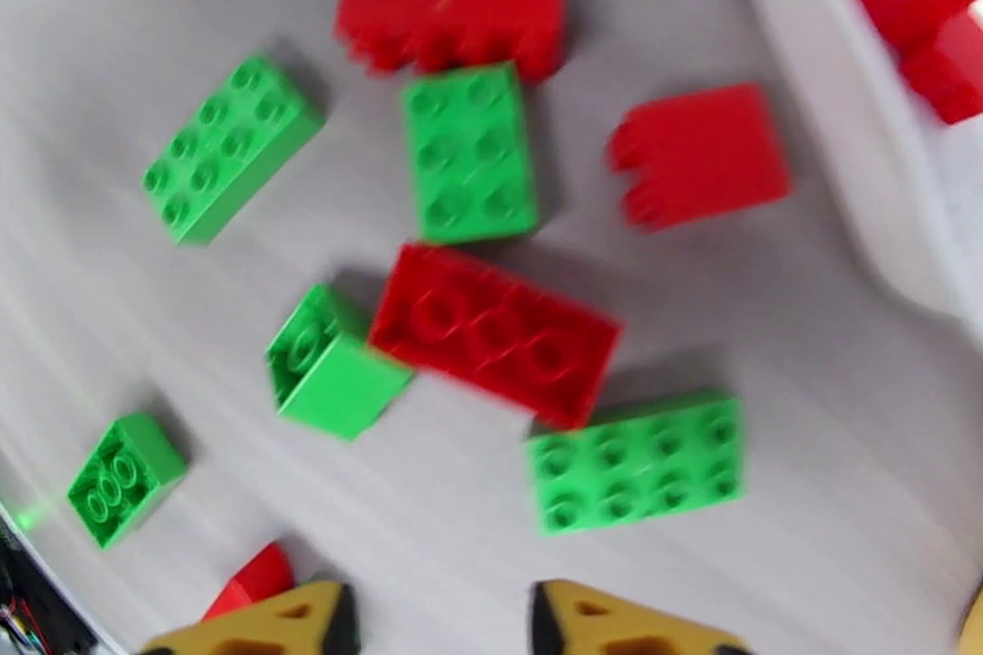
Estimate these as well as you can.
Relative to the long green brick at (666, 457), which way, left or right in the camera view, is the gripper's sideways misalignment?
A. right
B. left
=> B. left
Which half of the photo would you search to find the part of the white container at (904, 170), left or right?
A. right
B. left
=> A. right
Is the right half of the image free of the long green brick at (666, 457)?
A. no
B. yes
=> A. no
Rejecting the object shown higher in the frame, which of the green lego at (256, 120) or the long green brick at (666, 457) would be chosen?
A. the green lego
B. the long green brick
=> B. the long green brick
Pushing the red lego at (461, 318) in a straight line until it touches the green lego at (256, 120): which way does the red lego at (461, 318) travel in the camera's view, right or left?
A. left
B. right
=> A. left
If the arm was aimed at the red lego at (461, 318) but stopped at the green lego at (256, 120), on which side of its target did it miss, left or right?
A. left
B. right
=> A. left
